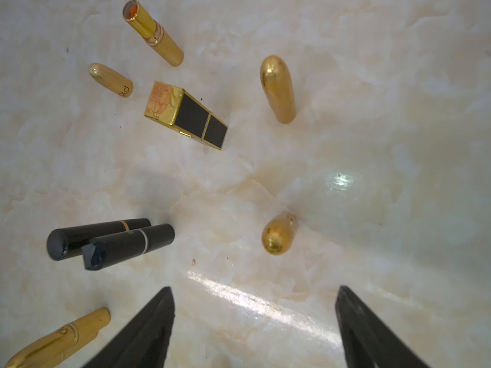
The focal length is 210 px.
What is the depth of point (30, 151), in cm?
26.7
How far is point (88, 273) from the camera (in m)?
0.231
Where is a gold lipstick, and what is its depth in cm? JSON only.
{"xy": [275, 77], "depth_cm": 12.3}
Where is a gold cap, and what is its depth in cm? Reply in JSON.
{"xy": [107, 76], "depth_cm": 20.5}
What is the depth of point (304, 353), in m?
0.170
